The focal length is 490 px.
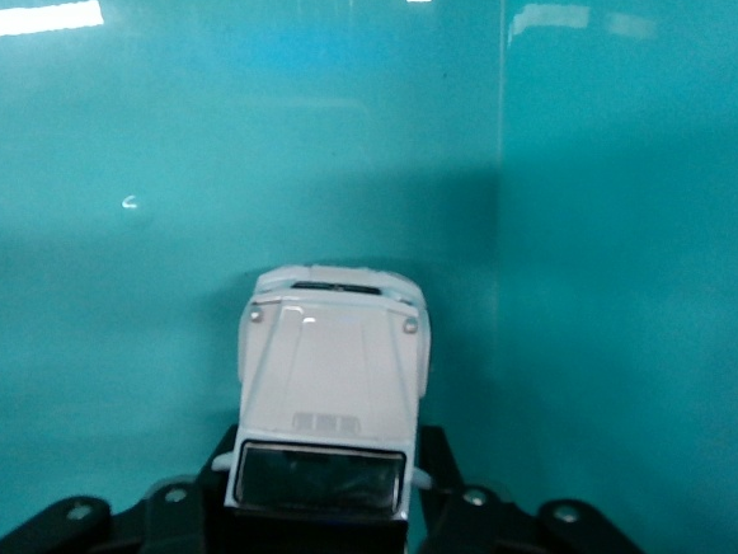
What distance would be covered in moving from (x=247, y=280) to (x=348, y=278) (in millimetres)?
40

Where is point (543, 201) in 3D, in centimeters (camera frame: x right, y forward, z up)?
(4.9, 13.8, 2.1)

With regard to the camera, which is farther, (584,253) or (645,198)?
(584,253)

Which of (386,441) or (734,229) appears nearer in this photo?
(734,229)

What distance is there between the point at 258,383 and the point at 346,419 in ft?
0.078

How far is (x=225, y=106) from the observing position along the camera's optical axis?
140 millimetres

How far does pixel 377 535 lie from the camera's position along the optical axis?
0.112 m

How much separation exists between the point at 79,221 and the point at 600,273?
14.4cm

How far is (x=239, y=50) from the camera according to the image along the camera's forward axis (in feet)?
0.447

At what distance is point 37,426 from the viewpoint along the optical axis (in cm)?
16.0

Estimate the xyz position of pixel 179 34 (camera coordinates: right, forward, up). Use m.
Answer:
(-0.052, 0.133, 0.066)

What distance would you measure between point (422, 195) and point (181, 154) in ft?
0.242

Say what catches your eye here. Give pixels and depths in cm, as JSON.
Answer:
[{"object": "white jeep toy", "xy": [330, 372], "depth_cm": 12.3}, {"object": "turquoise bin", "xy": [597, 220], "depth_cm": 11.6}]

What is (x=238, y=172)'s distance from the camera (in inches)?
5.75

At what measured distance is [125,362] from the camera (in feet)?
0.518

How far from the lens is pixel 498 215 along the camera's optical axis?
0.163 meters

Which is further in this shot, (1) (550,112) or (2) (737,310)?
(1) (550,112)

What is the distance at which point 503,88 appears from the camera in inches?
5.94
